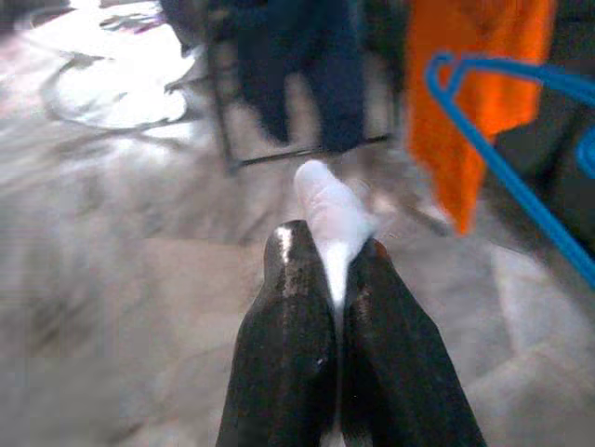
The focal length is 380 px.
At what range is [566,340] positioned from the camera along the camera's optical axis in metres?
0.81

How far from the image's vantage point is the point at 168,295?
0.89 m

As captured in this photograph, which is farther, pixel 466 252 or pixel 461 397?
pixel 466 252

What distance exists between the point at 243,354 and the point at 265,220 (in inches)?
39.26

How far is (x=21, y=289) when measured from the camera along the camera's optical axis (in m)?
0.91

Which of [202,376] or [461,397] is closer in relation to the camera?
[461,397]

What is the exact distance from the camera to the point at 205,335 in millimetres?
829

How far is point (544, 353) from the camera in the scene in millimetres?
795

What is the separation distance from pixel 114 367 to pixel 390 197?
0.82 metres

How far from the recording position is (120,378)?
31.11 inches

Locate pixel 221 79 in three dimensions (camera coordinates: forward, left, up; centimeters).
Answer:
(103.2, 21.9, 39.2)

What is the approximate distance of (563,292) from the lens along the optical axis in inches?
34.62

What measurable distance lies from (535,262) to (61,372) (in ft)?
3.68

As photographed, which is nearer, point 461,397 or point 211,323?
point 461,397

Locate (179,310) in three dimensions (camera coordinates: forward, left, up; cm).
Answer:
(86.8, 28.0, -20.0)

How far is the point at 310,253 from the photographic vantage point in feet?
0.24

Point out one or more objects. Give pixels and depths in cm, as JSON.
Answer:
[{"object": "white cloth", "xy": [333, 219], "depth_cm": 7.8}, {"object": "black rack", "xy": [223, 112], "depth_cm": 107.7}]

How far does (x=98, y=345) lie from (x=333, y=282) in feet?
3.00
